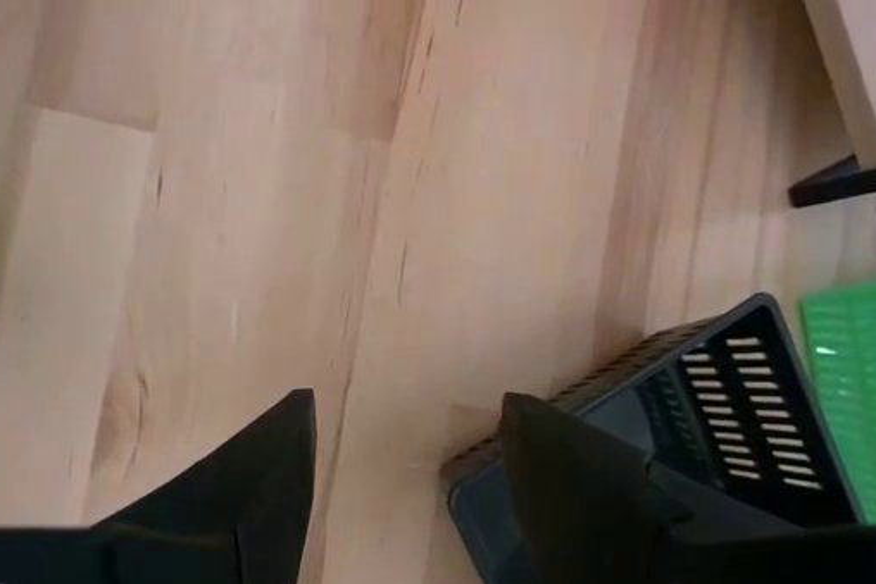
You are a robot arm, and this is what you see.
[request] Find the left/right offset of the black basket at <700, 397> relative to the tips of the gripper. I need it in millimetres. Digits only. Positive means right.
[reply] +149
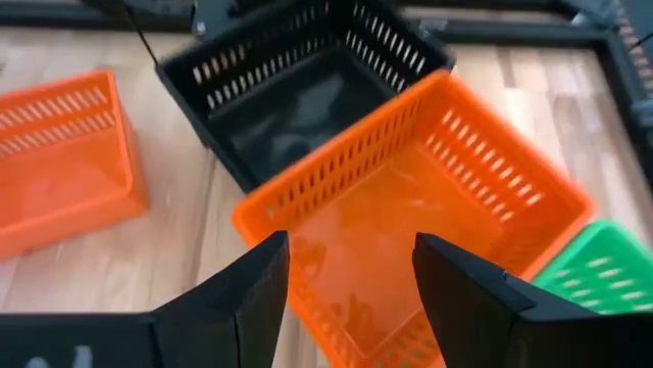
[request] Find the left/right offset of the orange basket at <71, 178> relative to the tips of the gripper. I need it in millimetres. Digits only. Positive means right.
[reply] -232
